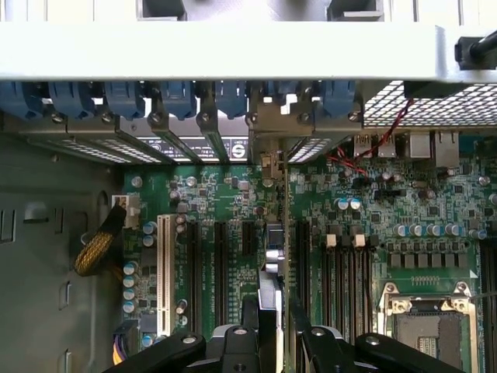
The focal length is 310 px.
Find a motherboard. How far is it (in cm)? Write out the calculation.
Location: (390, 249)
Edge pixels: (124, 258), (485, 264)
Size in the image = sqrt((485 - 124)^2 + (264 - 258)^2) = 361 px
Physical size ≈ 27.7 cm
Depth = focal length * physical size / size in the image = 310 * 27.7 / 361 = 23.8 cm
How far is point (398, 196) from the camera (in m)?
0.22
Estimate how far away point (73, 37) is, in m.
0.08
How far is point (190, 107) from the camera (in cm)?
11.7
